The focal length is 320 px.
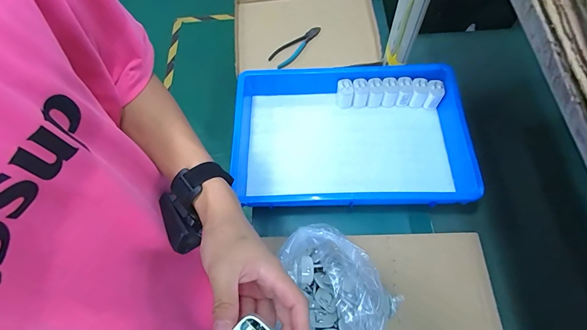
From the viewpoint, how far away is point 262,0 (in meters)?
0.847

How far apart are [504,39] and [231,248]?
885mm

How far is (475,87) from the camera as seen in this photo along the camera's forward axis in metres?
0.795

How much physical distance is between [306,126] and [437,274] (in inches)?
14.78

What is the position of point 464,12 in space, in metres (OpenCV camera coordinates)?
(0.482, -0.429, 0.912)

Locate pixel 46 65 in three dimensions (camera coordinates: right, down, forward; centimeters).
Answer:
(-16.5, -6.6, 21.6)

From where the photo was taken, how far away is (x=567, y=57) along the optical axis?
9.30 inches

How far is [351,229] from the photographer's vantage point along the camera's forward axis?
609mm

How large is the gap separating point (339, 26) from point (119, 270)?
2.466ft

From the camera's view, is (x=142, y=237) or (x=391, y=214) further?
(x=391, y=214)

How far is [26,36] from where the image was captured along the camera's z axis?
20.4 cm

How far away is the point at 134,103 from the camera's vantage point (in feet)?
1.185

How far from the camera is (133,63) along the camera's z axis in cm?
34.6

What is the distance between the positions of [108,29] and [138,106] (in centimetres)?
8.1

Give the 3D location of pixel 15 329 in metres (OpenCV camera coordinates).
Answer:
(-0.181, 0.108, 0.212)

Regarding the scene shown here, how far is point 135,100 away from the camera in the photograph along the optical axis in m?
0.362

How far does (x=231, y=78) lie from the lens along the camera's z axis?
2.066 metres

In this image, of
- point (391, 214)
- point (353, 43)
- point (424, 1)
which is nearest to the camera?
point (424, 1)

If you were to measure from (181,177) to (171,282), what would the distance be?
0.142 meters

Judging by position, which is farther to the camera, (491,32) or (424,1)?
(491,32)

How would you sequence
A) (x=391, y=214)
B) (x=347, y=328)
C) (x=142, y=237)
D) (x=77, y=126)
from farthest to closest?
(x=391, y=214)
(x=347, y=328)
(x=142, y=237)
(x=77, y=126)

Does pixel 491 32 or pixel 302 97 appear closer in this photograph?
pixel 302 97

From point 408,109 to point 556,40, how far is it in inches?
18.11
